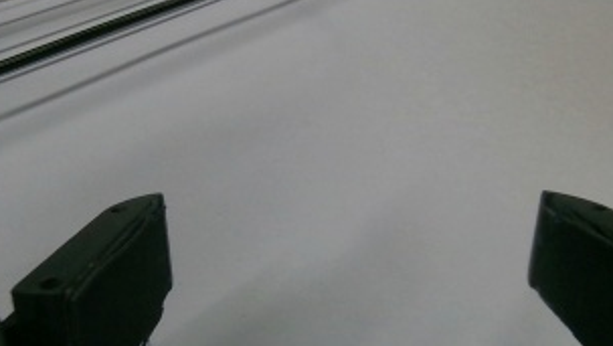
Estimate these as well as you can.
viewer distance to the spot at (9, 162): 15.6 cm
the spot at (65, 209) depth: 14.6 cm
how much farther the spot at (563, 69) is than the spot at (314, 237): 6.6 cm
camera depth of the spot at (597, 134): 18.8 cm
